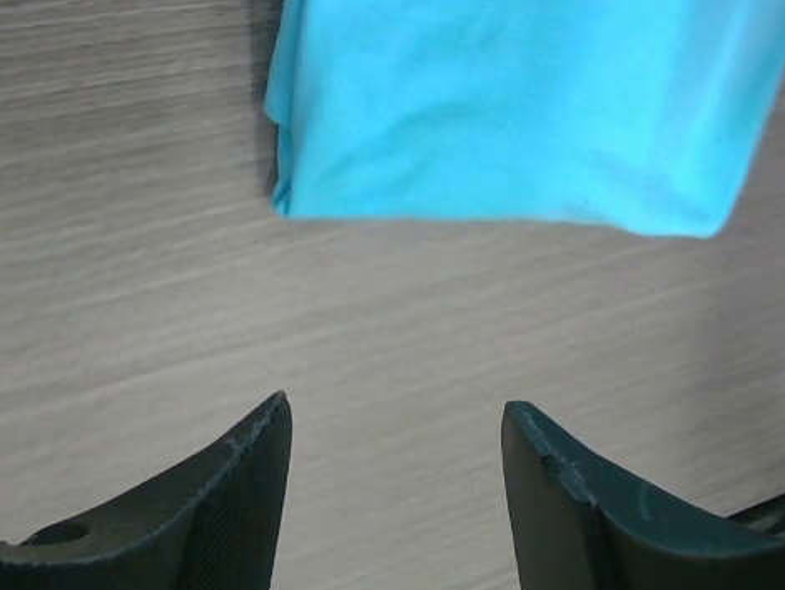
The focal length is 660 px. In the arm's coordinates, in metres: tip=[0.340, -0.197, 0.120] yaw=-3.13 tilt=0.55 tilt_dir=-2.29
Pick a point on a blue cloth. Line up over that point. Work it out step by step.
Blue cloth: pixel (578, 71)
Going straight down, the gripper lands at: (287, 243)
Offset right in the picture ≈ 0.102 m
Offset up in the picture ≈ 0.059 m
Picture right, in the arm's axes = (cos(yaw), sin(yaw)) = (cos(-3.13), sin(-3.13)) = (-1.000, -0.012)
Picture up, in the arm's axes = (-sin(yaw), cos(yaw)) = (0.012, -1.000)
Move = offset right · picture right + offset up · picture up = 0.102 · (-1.000, -0.012) + 0.059 · (0.012, -1.000) = (-0.101, -0.060) m
New position = tip + move = (0.340, -0.197) + (-0.101, -0.060) = (0.239, -0.257) m
Distance to move = √((-0.101)² + (-0.060)²) = 0.117 m
Already lined up (within 0.02 m)? 0.117 ≥ 0.02, so no
